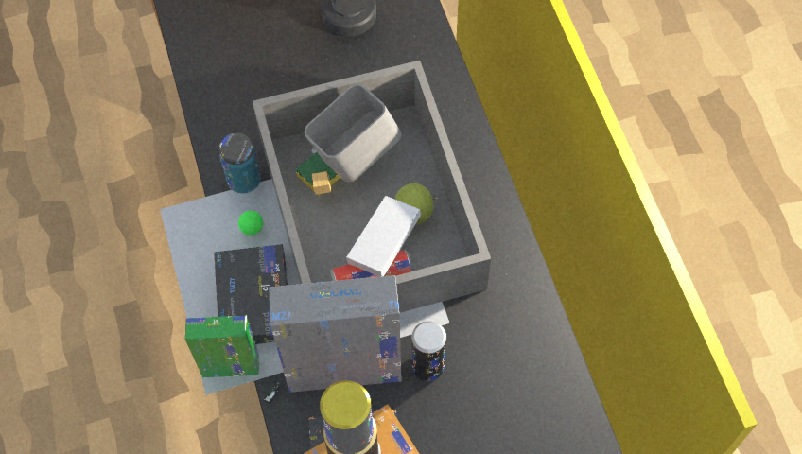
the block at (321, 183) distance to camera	203 centimetres
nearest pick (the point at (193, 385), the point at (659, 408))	the point at (659, 408)
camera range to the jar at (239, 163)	199 centimetres
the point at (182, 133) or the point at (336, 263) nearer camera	the point at (336, 263)
